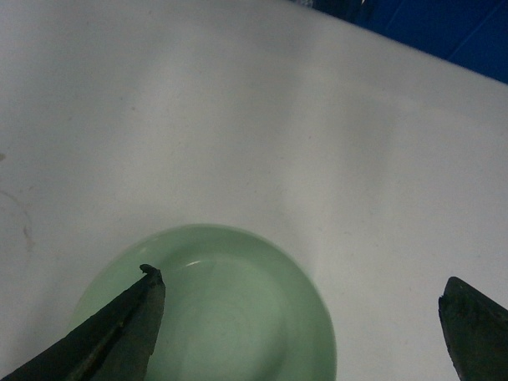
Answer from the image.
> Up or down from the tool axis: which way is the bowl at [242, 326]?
Shift down.
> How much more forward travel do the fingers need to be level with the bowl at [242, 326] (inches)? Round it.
2 inches or so.
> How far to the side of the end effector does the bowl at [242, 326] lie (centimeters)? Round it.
3 centimeters left.
